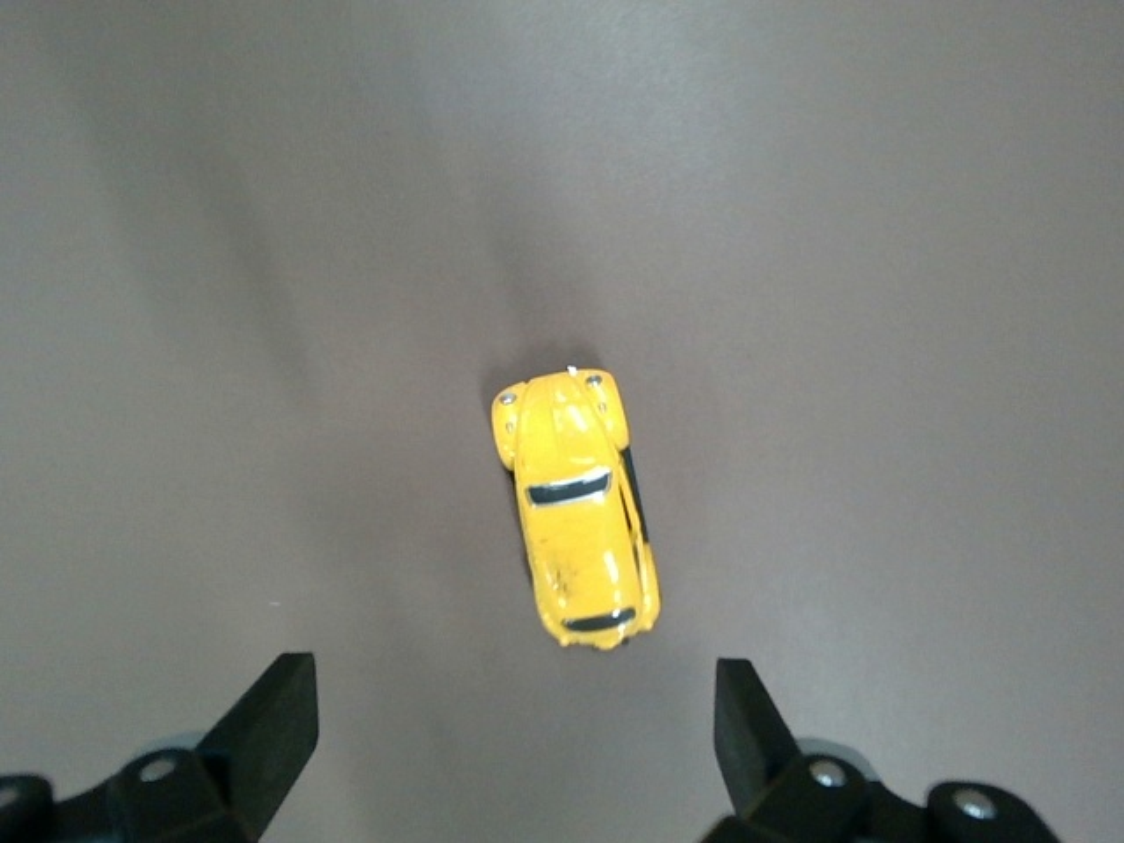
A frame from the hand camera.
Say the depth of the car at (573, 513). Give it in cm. 22.9
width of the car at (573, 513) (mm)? 43
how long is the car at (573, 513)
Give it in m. 0.104
